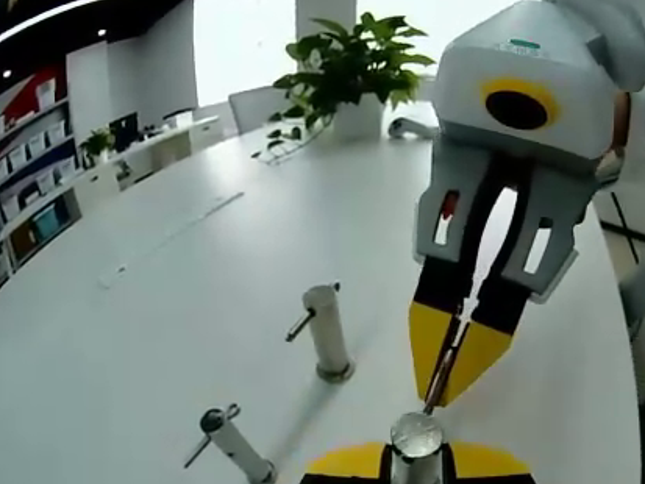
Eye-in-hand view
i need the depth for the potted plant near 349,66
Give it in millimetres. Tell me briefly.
The z-distance from the camera to the potted plant near 349,66 is 770mm.

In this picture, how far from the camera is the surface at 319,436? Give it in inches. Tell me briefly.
The surface at 319,436 has a depth from the camera of 6.8in.

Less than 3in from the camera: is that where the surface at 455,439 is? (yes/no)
no

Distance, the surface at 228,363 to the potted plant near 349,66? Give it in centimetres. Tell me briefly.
As the crow flies, the surface at 228,363 to the potted plant near 349,66 is 76.9cm.

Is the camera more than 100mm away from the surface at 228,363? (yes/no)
yes

